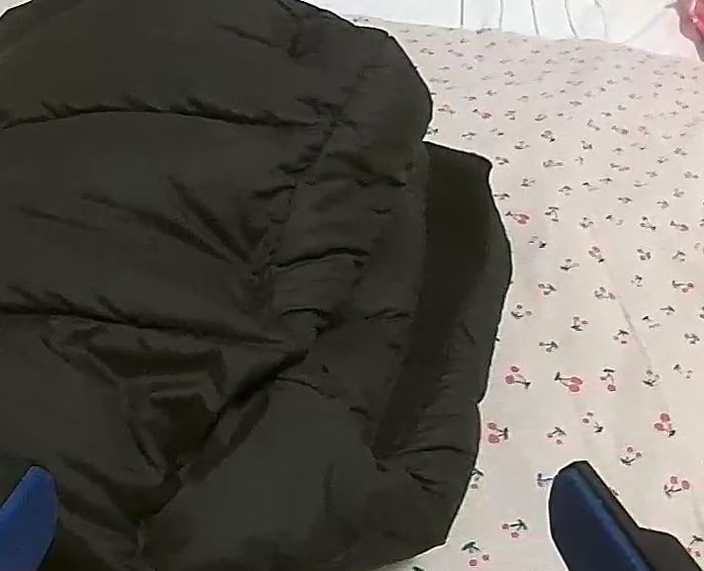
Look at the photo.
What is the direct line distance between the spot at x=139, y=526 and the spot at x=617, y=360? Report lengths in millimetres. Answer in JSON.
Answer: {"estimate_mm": 312}
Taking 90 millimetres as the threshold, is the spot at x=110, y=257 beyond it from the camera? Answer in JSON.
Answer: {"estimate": true}
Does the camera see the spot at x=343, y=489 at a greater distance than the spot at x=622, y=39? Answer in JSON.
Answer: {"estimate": false}
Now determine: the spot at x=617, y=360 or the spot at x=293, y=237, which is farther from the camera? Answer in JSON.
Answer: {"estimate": "spot at x=617, y=360"}
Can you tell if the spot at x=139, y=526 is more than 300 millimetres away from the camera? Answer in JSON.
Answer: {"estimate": false}
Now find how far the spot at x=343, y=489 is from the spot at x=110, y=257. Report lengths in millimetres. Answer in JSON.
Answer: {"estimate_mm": 110}
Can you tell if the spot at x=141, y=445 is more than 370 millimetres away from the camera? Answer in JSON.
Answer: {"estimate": false}
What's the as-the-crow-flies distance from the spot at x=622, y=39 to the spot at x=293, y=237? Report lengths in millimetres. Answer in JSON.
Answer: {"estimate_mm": 758}
